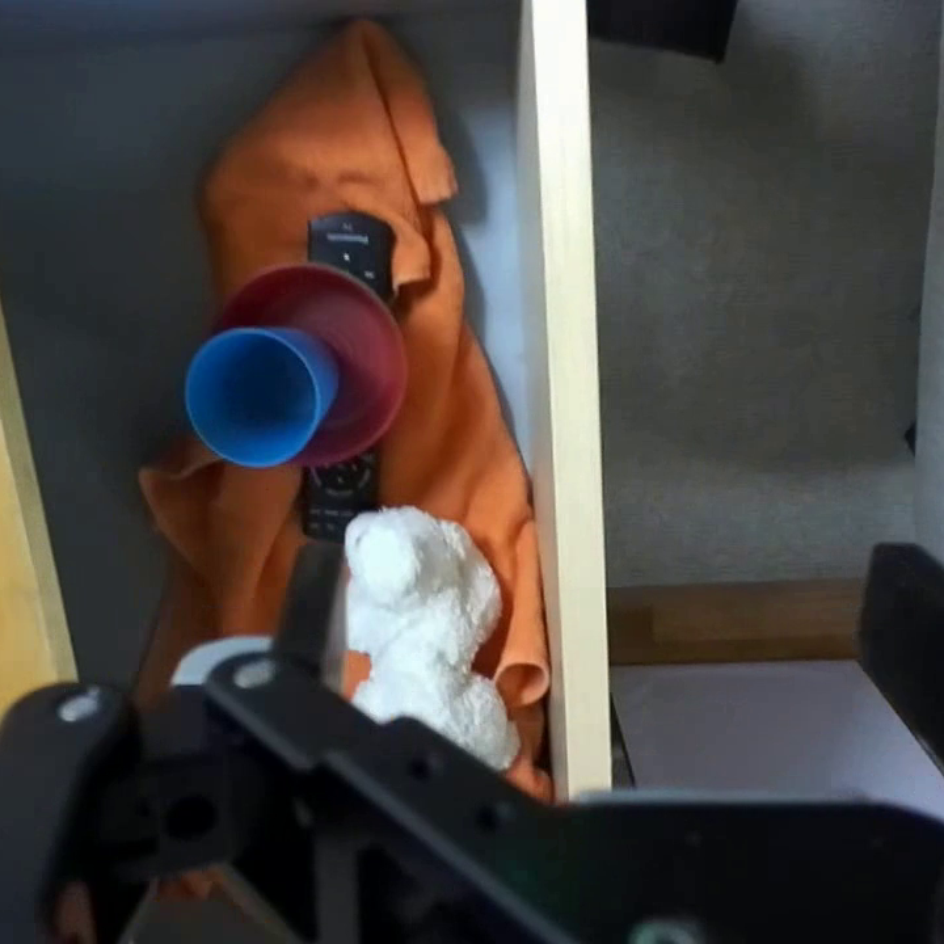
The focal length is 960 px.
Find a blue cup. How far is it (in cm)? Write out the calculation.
Pixel: (262, 369)
Edges: (261, 328), (261, 467)
Apparent span = 467 − 328 = 139 px
True span ≈ 7.9 cm
Depth = focal length × true span ÷ apparent span = 960 × 7.9 ÷ 139 = 54.6 cm
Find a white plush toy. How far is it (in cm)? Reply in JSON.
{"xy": [420, 574], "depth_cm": 58.6}
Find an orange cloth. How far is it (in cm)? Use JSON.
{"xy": [338, 148], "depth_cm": 57.6}
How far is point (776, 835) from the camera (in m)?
0.090
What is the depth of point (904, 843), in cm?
8.9
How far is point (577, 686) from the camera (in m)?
0.522
